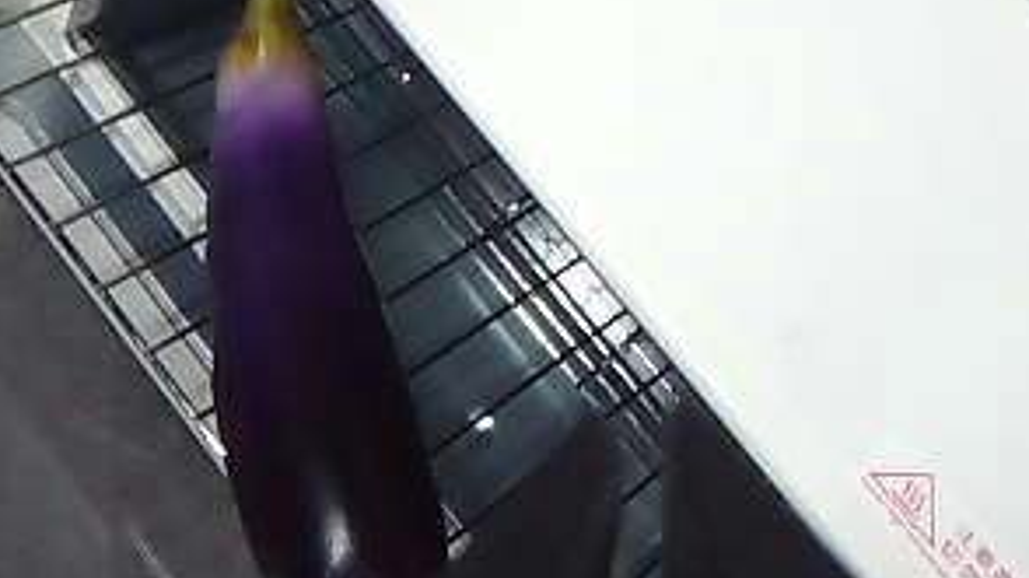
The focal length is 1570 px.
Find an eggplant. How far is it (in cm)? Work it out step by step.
Location: (309, 334)
Edge pixels: (216, 337), (375, 294)
Size in pixels = √((375 - 216)² + (337 - 294)²) = 165 px
Actual size ≈ 4.2 cm
Depth = focal length · actual size / size in pixels = 1570 · 4.2 / 165 = 40.0 cm
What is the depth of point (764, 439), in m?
0.357
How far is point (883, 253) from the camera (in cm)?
40.9
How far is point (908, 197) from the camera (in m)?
0.425
